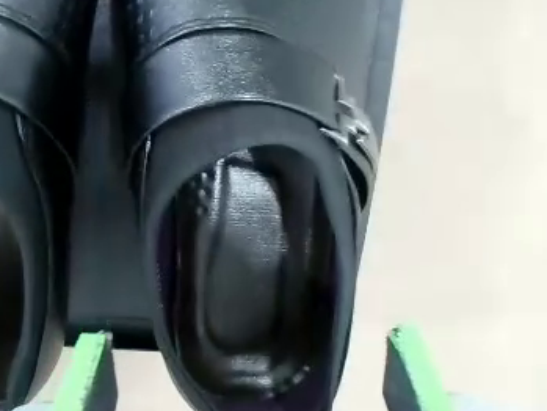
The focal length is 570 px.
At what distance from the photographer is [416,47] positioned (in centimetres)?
33.6

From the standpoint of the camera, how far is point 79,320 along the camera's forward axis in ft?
0.821

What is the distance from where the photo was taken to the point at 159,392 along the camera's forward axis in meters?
0.323

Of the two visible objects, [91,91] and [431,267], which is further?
[431,267]

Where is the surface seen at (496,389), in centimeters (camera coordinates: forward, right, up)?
(36.9, 16.0, -13.1)

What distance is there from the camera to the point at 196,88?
5.08 inches

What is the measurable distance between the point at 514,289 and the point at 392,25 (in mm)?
222

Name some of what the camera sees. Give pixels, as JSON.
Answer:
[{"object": "shoes", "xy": [240, 143]}]

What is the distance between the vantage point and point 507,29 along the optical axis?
34.7cm

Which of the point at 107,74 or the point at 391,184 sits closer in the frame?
the point at 107,74

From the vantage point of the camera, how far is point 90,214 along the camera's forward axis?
23.7 cm

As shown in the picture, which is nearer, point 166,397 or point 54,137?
point 54,137

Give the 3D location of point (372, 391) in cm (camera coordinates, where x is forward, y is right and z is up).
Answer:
(34.9, 6.5, -11.9)

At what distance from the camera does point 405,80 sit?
33.6 cm

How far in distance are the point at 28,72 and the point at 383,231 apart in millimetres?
247

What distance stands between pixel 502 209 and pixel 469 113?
0.067 metres

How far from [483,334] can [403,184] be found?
121mm

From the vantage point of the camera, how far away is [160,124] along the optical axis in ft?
0.426
